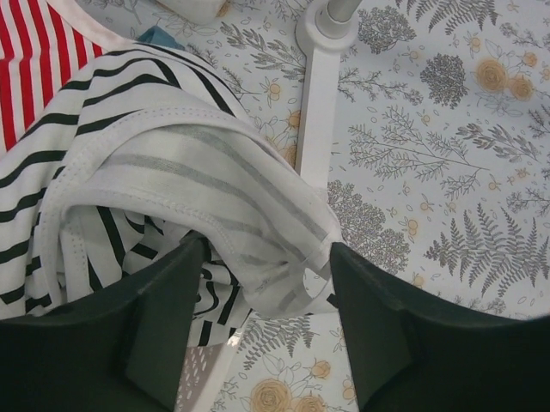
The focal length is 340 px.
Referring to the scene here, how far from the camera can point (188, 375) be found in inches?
10.24

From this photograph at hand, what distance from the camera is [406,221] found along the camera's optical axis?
0.356 meters

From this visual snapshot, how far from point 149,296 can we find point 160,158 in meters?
0.075

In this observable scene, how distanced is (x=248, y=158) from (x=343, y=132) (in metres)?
0.217

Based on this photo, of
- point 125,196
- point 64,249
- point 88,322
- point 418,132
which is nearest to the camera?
point 88,322

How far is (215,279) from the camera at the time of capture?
0.622ft

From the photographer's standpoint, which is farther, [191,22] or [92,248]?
[191,22]

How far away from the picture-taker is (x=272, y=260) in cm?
18.6

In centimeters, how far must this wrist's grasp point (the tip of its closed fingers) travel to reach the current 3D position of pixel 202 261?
3.7

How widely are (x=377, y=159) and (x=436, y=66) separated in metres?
0.131

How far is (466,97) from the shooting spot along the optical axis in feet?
1.237

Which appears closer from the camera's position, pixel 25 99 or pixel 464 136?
pixel 25 99

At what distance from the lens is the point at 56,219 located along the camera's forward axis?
0.504 feet

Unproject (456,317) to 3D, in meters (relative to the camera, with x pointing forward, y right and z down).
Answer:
(0.068, 0.039, 0.022)

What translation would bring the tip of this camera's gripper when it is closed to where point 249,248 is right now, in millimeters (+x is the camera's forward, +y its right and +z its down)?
(30, -9, 3)

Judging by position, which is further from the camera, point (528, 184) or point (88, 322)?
point (528, 184)

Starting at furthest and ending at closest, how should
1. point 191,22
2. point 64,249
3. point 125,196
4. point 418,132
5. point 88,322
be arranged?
point 418,132
point 191,22
point 64,249
point 125,196
point 88,322

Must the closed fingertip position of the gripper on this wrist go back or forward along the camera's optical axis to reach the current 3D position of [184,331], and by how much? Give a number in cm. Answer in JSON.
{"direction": "back", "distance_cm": 2.3}

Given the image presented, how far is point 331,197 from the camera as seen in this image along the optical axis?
34.5cm

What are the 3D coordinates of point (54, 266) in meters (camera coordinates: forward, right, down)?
(0.164, -0.105, 0.028)

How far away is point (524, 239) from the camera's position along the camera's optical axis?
1.239 feet

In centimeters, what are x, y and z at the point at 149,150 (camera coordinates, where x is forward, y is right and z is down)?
(14.5, -5.2, -2.5)

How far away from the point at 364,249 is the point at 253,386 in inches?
6.83

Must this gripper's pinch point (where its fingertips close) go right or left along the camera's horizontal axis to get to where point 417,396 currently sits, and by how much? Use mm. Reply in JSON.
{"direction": "right", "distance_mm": 33}

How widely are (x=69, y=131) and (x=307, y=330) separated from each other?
0.269 metres

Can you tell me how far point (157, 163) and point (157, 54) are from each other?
7.3 centimetres

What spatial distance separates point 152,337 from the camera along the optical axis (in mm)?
91
